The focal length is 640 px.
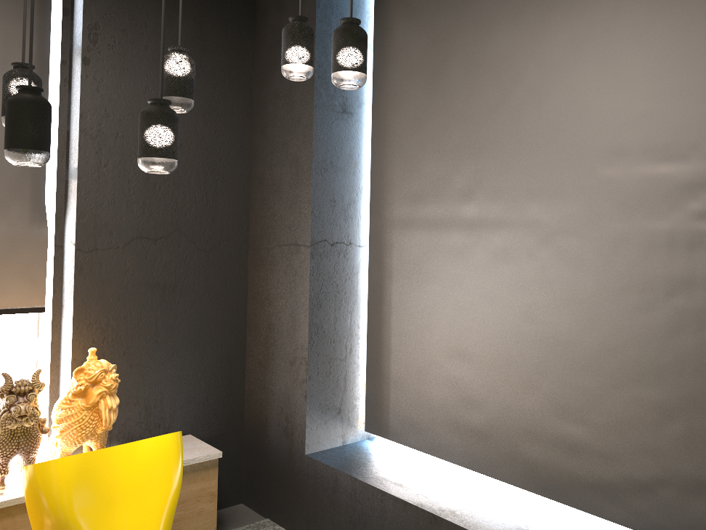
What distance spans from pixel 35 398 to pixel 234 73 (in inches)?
89.2

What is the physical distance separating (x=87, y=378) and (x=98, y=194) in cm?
106

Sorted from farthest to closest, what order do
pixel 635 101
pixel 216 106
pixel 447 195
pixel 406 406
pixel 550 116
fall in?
1. pixel 216 106
2. pixel 406 406
3. pixel 447 195
4. pixel 550 116
5. pixel 635 101

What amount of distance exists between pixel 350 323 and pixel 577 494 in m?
1.60

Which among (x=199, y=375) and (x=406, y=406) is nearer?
(x=406, y=406)

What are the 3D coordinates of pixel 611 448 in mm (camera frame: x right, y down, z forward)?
(1118, 791, 2829)

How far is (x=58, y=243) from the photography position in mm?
3703

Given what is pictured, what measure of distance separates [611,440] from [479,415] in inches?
28.3

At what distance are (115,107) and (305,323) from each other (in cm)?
166

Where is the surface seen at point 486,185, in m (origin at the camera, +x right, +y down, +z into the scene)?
(0.69, -0.41, 3.31)

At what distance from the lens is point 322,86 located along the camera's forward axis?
3.75 meters

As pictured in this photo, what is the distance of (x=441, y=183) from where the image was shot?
3543 mm

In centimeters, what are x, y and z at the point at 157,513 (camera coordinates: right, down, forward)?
(-82, 104, 277)

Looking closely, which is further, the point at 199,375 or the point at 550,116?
the point at 199,375

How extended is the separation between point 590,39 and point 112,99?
258 centimetres

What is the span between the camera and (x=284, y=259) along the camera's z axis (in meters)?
3.96

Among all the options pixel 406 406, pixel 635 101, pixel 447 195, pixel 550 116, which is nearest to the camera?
pixel 635 101

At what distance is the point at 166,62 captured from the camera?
7.38 feet

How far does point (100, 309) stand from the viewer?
3.67 m

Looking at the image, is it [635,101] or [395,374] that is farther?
[395,374]

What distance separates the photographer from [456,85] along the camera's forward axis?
345cm

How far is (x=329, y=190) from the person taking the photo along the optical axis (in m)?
3.83

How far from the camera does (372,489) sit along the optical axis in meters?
3.36
